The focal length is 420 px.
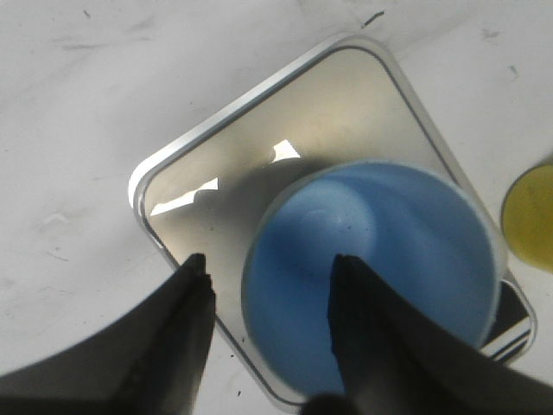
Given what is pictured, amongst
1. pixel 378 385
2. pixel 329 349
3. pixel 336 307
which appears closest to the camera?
pixel 378 385

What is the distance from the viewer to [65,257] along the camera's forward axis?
227 millimetres

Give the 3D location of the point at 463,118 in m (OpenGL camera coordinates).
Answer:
(0.105, 0.039, -0.239)

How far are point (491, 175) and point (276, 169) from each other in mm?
131

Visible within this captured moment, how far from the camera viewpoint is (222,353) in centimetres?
23.9

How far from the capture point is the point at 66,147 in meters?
0.223

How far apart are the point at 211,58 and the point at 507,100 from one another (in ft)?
0.548

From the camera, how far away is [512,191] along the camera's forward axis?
0.243 metres

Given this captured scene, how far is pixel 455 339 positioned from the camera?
7.8cm

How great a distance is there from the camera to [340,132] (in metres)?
0.197

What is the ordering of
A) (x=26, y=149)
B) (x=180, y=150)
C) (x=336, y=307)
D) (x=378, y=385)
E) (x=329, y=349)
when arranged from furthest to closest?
(x=26, y=149) > (x=180, y=150) > (x=329, y=349) > (x=336, y=307) > (x=378, y=385)

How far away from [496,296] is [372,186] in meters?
0.059

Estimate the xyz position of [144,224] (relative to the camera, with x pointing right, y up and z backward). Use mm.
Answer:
(-61, -17, -195)

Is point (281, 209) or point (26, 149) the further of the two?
point (26, 149)

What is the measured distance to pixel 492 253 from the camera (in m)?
0.121

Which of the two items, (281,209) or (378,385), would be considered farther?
(281,209)

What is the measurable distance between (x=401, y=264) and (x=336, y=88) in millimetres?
84

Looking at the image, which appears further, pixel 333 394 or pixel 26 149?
pixel 26 149

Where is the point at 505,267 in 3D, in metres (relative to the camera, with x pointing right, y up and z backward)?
(0.132, -0.046, -0.246)

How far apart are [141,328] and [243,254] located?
12.2cm

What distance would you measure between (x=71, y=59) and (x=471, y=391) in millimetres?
229

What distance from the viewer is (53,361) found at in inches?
2.60

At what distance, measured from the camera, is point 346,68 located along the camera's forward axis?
0.195 m
